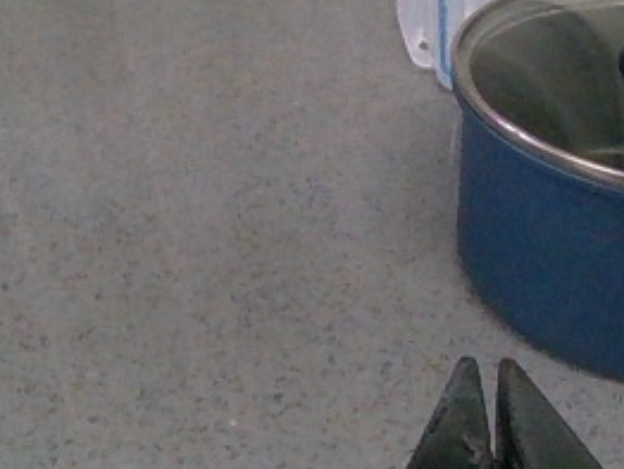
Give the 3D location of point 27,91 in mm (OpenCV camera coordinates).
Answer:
(-158, -81, 539)

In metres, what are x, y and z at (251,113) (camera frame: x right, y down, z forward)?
(-0.032, -0.065, 0.509)

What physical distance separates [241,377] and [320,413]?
0.034 meters

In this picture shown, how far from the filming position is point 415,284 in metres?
0.386

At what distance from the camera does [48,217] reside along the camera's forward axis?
0.437m

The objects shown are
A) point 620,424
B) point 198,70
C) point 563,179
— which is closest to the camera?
point 563,179

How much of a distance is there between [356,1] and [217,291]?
0.305 metres

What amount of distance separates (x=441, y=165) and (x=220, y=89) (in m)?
0.142

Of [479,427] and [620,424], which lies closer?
[479,427]

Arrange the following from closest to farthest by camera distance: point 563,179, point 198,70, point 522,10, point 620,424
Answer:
point 563,179
point 620,424
point 522,10
point 198,70

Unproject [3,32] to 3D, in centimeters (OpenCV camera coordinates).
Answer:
(-19.3, -12.8, 60.3)

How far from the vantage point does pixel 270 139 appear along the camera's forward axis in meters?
0.485

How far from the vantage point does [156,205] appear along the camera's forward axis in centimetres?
44.0

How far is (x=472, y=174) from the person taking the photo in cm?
34.9

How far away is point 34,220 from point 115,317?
0.277ft

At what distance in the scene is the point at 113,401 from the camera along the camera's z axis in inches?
13.48

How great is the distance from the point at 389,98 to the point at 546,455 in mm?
444

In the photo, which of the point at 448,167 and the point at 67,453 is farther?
the point at 448,167

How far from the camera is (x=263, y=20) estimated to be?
23.84 inches

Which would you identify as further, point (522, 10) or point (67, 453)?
point (522, 10)

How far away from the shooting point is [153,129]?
0.498 m

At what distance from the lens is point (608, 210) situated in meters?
0.292

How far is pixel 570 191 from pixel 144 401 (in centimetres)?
16.4
